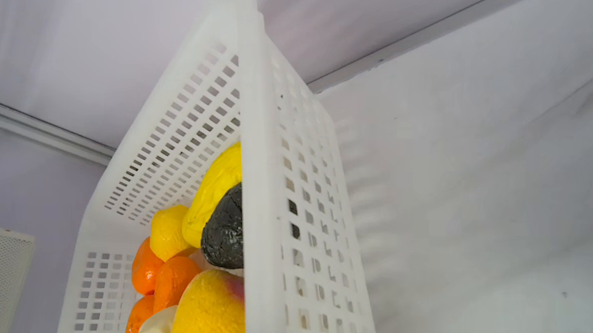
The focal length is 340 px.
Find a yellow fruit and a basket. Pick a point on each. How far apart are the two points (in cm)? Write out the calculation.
Yellow fruit: pixel (169, 244), depth ~ 31.3 cm
Basket: pixel (223, 100), depth ~ 23.5 cm
Offset in the image plane ~ 12.1 cm
Depth offset = 31.3 - 23.5 = 7.8 cm
Straight-line distance = sqrt(offset in the image plane**2 + depth offset**2) = sqrt(12.1**2 + 7.8**2) = 14.4 cm
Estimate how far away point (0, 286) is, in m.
0.403
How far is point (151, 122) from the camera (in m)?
0.257
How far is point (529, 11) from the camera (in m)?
0.190
